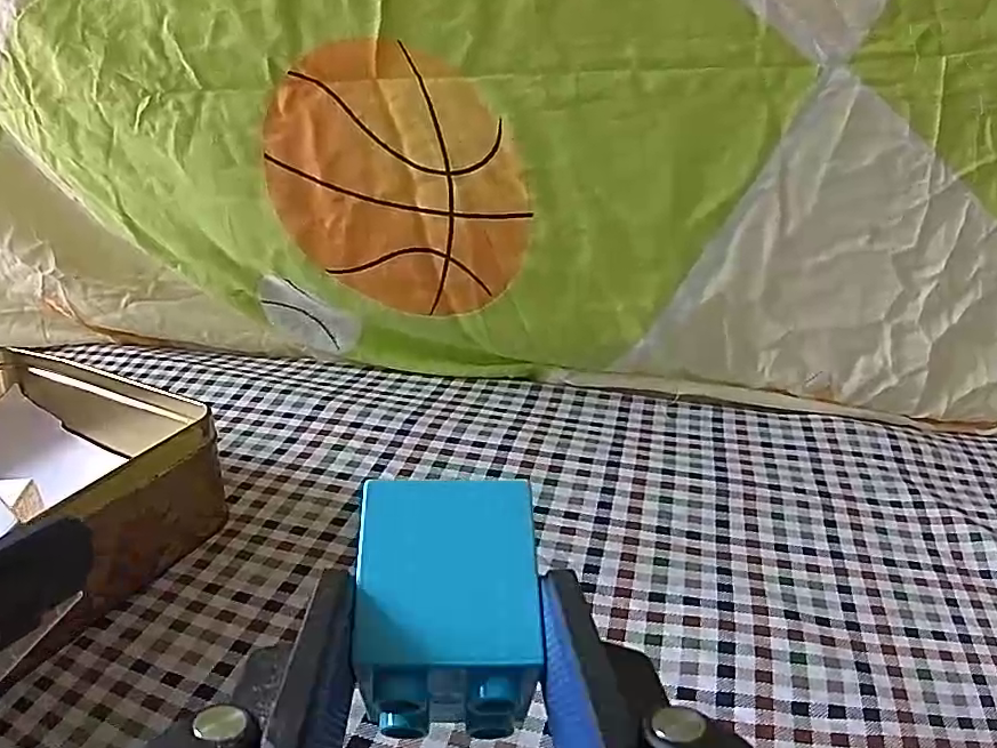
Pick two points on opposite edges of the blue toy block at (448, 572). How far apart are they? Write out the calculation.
Actual size: about 4.3 cm
Edge pixels: (448, 481), (448, 722)
Size in pixels = 722 - 481 = 241 px
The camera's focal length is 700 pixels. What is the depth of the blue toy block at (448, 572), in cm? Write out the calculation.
Depth = focal length * actual size / size in pixels = 700 * 4.3 / 241 = 12.5 cm
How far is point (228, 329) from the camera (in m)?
0.463
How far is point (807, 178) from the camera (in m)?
0.328
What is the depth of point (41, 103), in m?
0.388
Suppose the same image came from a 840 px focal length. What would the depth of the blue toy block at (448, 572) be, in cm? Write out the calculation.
Depth = focal length * actual size / size in pixels = 840 * 4.3 / 241 = 15.0 cm
